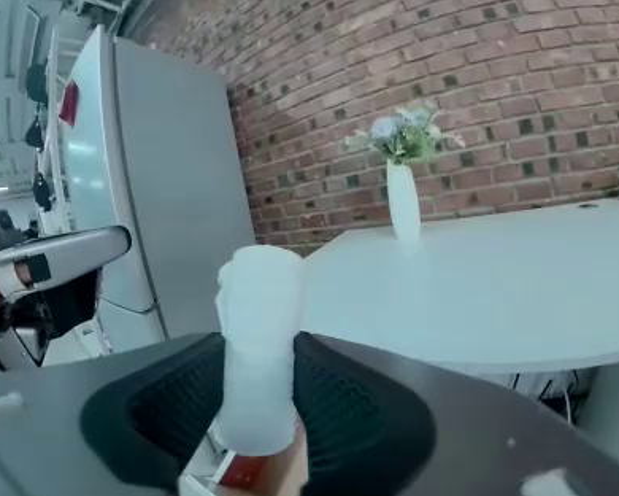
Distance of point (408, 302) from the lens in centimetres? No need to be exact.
35
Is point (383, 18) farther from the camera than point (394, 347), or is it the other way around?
point (383, 18)
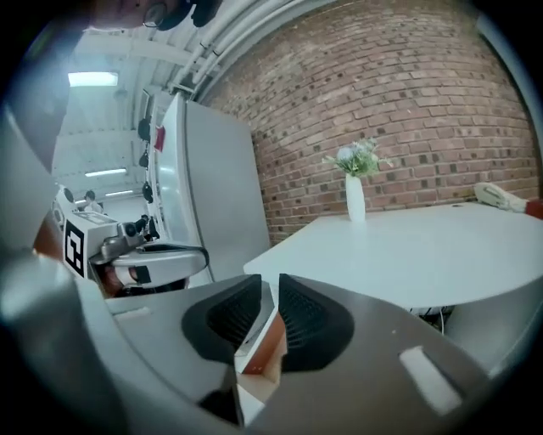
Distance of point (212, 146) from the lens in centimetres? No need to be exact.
60
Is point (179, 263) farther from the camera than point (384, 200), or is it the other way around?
point (384, 200)
